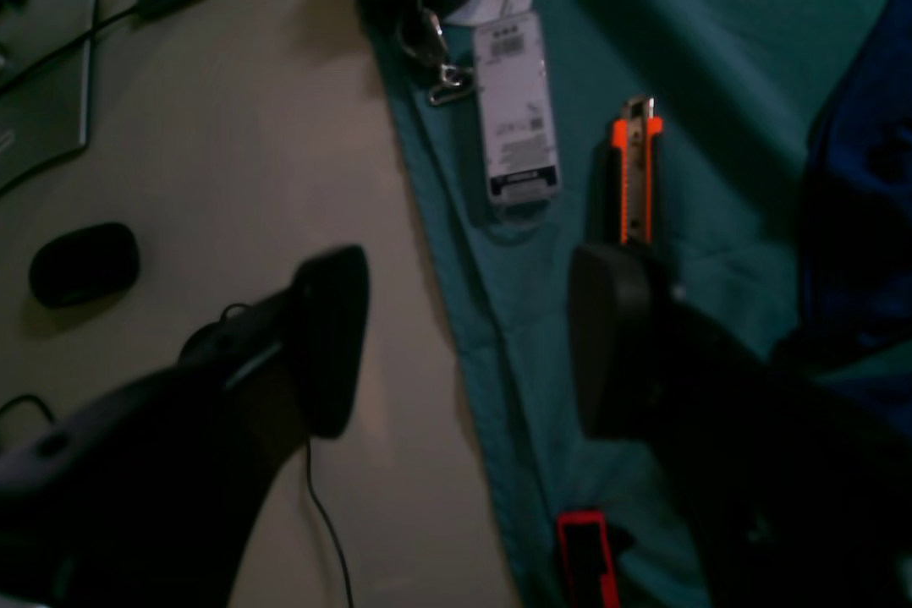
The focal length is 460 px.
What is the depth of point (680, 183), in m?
0.288
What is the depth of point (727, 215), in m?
0.278
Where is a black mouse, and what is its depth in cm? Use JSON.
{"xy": [85, 263], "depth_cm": 42.3}
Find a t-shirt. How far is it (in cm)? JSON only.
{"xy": [909, 185], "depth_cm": 24.5}
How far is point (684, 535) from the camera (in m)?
0.269
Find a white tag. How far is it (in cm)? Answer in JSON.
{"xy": [516, 110], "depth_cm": 30.8}
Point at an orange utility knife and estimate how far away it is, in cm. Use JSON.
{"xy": [634, 178], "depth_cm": 28.7}
